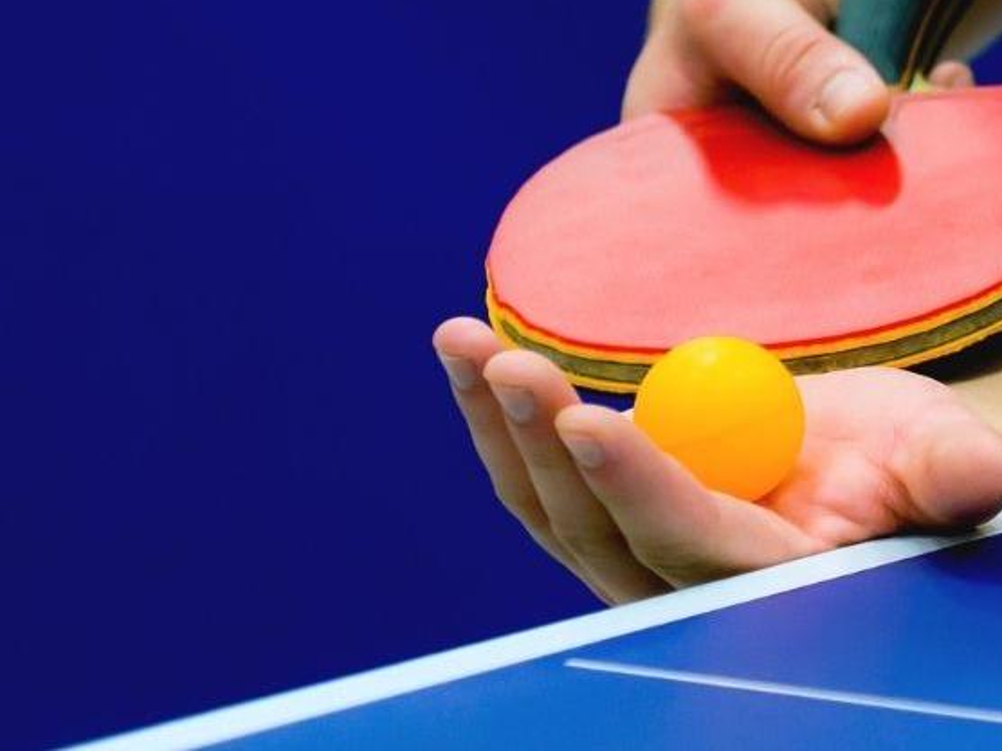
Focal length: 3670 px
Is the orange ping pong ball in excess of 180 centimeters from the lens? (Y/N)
N
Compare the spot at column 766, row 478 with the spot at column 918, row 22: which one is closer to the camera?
spot at column 766, row 478
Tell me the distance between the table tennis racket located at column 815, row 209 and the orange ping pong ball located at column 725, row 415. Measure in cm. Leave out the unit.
13.6
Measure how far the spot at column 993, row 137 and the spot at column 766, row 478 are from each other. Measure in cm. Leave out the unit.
15.8
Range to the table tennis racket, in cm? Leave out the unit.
93.8
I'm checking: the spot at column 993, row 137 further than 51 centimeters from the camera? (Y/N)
Y
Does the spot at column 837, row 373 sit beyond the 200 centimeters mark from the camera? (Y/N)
N
